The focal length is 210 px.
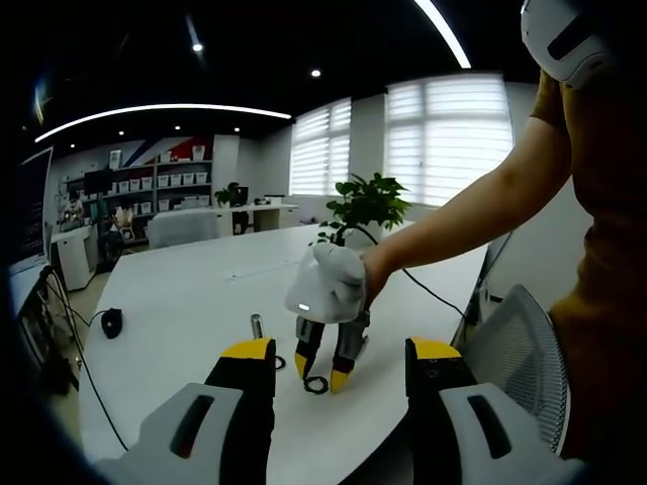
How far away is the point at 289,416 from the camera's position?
20.3 centimetres

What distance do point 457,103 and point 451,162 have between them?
785 mm

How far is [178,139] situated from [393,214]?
4566mm

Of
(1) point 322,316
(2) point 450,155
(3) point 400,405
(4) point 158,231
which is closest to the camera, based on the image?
(1) point 322,316

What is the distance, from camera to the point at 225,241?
1060 millimetres

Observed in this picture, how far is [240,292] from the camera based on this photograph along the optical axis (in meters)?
0.525

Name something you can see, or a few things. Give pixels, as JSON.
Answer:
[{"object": "white headset", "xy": [566, 34]}, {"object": "orange short-sleeved shirt", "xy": [607, 203]}]

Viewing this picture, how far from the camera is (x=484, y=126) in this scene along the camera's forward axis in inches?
64.77

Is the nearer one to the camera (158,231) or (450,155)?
(158,231)

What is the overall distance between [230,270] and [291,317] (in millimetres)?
364

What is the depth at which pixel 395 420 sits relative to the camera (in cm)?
20.0

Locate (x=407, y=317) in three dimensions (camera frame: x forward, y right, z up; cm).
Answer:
(45.1, 17.0, -15.8)

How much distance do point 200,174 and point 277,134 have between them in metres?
1.948

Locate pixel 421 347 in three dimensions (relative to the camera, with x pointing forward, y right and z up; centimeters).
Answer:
(9.5, 4.5, -5.0)

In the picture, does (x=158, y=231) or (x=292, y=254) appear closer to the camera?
(x=292, y=254)

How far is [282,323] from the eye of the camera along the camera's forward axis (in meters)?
0.412

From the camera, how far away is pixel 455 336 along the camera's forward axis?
0.378 meters

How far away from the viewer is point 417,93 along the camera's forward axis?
2100mm
